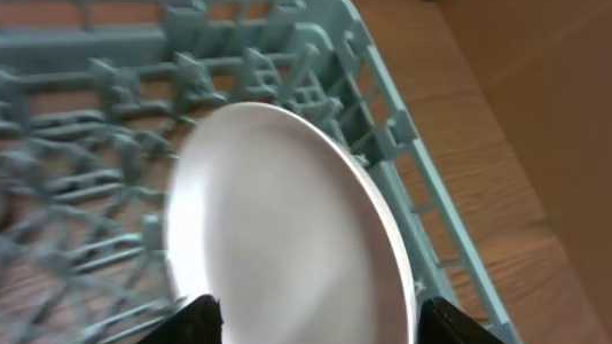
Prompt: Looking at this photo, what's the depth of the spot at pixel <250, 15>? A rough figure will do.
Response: Approximately 35 centimetres

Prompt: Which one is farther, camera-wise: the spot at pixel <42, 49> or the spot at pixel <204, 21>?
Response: The spot at pixel <204, 21>

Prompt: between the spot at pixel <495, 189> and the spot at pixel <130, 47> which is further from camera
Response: The spot at pixel <495, 189>

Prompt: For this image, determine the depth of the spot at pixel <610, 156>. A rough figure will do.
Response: Approximately 41 centimetres

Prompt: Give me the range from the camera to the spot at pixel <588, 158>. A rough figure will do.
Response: Approximately 43 centimetres

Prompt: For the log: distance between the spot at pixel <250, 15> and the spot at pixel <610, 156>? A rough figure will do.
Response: Approximately 42 centimetres

